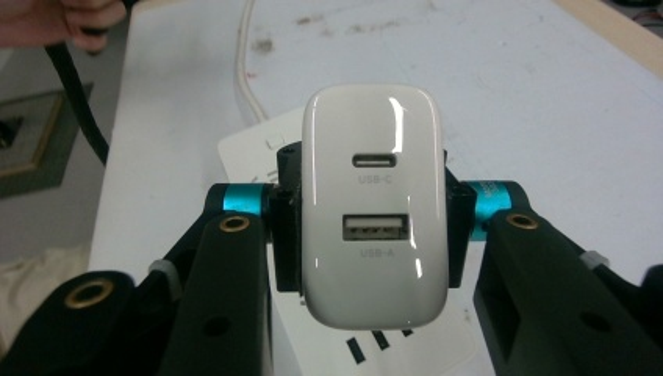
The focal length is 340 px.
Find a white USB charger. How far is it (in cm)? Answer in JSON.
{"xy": [372, 206], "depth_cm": 8.2}
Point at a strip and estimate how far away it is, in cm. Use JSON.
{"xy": [249, 160], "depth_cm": 25.5}
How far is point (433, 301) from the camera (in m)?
0.081
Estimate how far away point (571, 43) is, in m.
0.344
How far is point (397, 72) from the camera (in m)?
0.344
